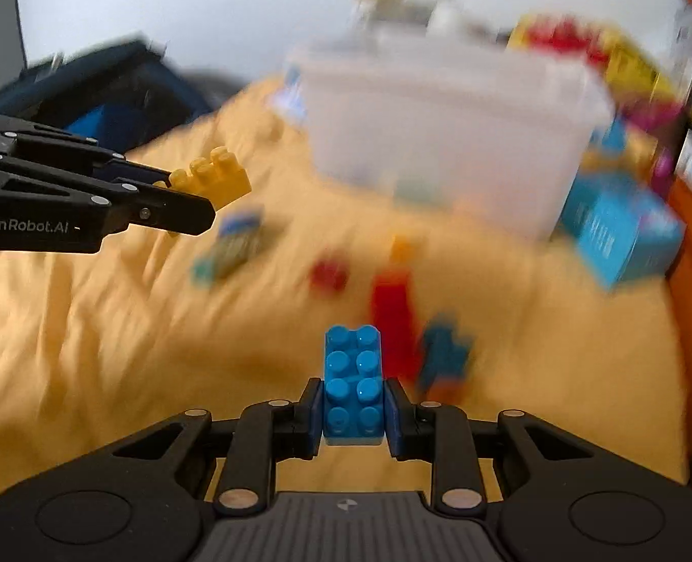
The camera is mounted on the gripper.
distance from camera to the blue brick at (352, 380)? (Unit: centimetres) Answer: approximately 13.8 cm
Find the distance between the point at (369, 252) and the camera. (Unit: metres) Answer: approximately 0.299 m
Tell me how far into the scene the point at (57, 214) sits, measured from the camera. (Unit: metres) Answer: approximately 0.094 m
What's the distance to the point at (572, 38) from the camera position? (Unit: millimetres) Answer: approximately 338 mm
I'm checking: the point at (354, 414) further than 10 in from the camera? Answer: no
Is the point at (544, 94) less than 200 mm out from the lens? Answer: no
